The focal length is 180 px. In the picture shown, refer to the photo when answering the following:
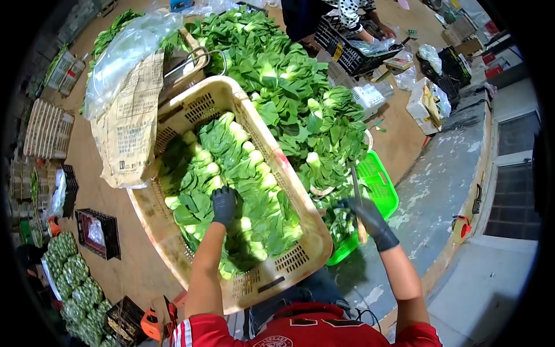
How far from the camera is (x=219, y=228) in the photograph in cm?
47.5

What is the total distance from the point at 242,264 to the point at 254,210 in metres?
0.226

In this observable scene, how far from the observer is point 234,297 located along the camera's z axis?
488 mm

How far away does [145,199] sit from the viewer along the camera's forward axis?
47.1 cm

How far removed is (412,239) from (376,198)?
0.569 meters

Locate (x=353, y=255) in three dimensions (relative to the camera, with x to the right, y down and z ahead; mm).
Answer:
(513, 536, 995)

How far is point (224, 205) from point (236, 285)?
315 mm

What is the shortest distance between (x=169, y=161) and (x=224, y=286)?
0.540 m

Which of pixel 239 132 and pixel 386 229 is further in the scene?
pixel 239 132

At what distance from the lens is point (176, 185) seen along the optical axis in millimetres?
601

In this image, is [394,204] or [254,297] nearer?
[254,297]

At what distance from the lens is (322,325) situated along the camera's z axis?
0.701ft

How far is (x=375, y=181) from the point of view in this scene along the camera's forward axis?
1189 mm

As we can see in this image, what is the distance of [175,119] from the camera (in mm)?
538

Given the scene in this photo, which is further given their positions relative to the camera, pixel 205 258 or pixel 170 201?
pixel 170 201

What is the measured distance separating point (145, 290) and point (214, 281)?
5.473 ft

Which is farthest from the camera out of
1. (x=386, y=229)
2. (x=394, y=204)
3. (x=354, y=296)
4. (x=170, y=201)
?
(x=394, y=204)

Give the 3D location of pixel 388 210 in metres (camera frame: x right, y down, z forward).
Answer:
(0.840, 0.273, 1.113)

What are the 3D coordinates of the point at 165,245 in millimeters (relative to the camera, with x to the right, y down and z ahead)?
(-345, 225, 447)

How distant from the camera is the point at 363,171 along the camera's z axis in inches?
49.08

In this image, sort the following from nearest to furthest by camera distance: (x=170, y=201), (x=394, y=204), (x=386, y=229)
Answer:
(x=386, y=229)
(x=170, y=201)
(x=394, y=204)

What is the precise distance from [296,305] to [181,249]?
0.419 m

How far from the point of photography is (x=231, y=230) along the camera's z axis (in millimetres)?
637
